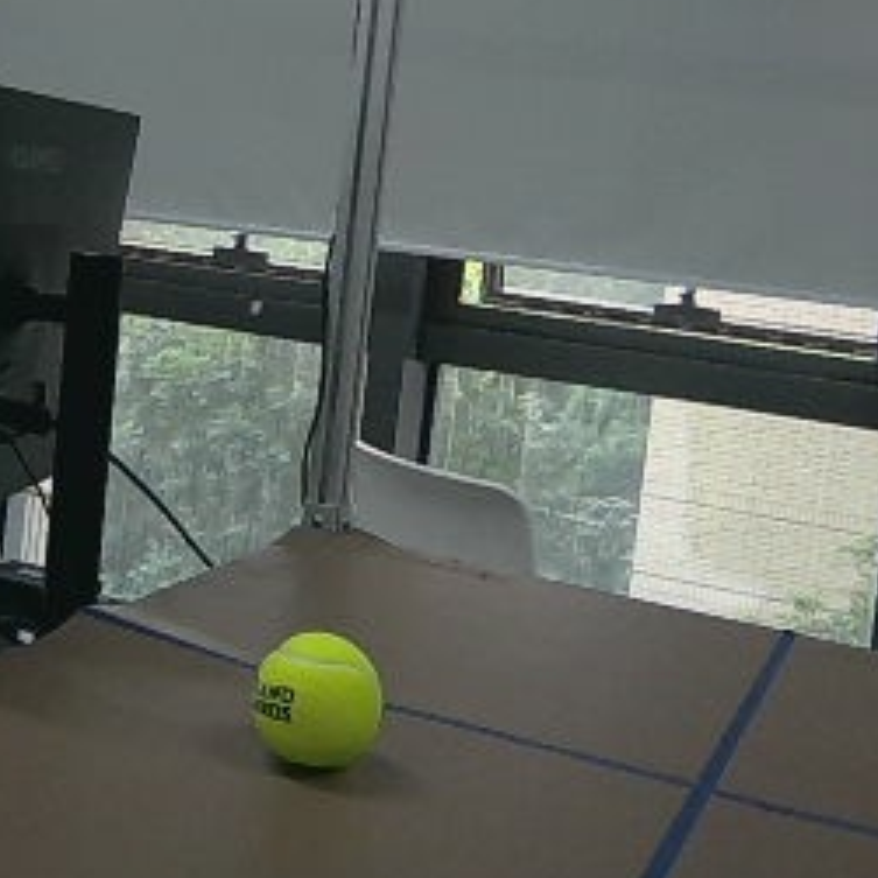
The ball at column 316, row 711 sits 0.834m from the camera.
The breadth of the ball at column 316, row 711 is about 0.067m.
